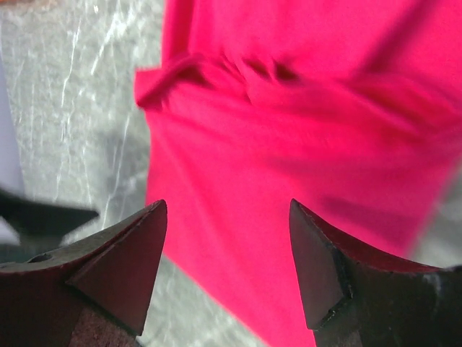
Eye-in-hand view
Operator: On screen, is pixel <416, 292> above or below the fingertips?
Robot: Below
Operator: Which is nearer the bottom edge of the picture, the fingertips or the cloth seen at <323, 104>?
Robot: The fingertips
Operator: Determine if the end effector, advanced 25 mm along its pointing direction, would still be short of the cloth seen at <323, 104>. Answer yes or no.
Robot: Yes
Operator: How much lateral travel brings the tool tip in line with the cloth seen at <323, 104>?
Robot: 48 mm to the right
